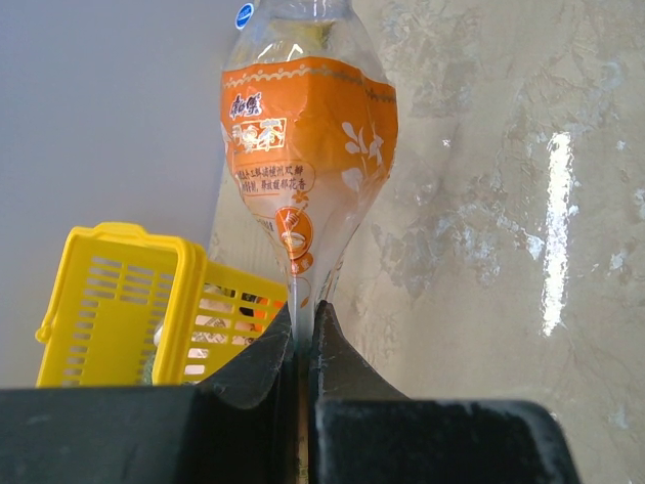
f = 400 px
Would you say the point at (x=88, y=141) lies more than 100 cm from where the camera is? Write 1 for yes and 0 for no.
0
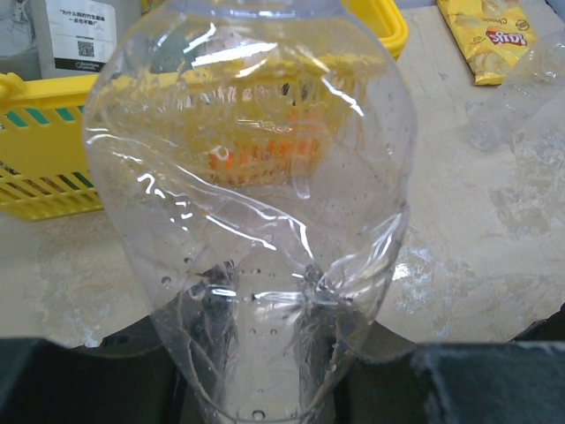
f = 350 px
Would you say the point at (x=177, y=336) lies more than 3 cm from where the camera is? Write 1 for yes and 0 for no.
1
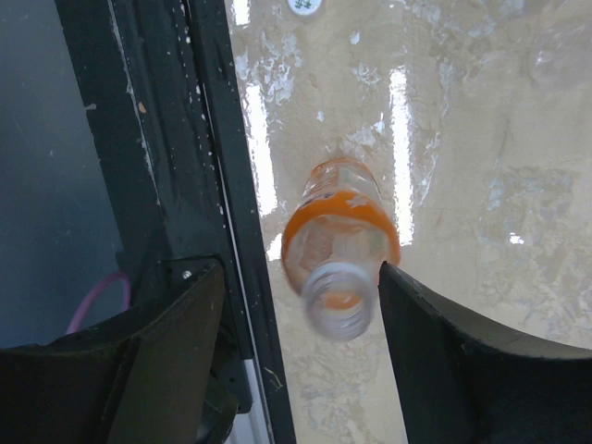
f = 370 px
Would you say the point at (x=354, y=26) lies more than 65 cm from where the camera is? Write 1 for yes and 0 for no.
0
